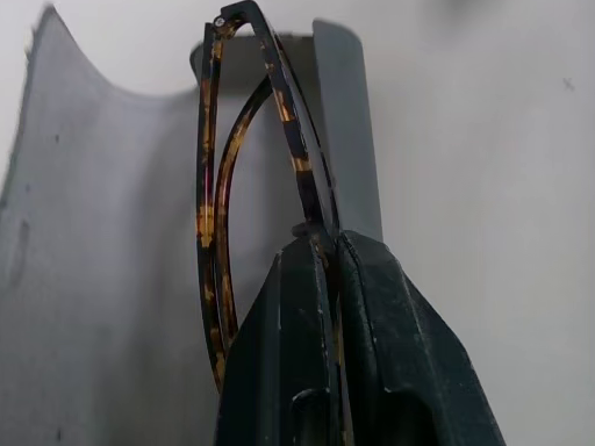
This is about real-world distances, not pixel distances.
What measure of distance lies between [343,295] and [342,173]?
0.149ft

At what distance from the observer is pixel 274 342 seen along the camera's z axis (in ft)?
0.21

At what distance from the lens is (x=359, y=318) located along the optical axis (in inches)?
2.65

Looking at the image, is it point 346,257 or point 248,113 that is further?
point 248,113

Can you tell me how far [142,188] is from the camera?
16.2 cm

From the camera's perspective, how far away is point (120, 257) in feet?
0.50

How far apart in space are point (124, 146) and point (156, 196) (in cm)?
2.5

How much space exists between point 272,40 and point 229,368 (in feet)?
0.28

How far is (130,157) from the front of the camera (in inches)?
6.52

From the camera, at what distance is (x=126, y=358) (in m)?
0.14

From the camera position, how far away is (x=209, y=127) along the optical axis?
129mm

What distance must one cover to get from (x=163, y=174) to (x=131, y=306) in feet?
0.16

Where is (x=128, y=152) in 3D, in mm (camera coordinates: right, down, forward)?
(-63, -26, 166)

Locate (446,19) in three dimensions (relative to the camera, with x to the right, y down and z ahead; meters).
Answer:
(0.057, -0.078, 0.174)

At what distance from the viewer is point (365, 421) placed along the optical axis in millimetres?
62

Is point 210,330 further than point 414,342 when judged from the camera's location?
Yes

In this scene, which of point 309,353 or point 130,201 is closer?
point 309,353
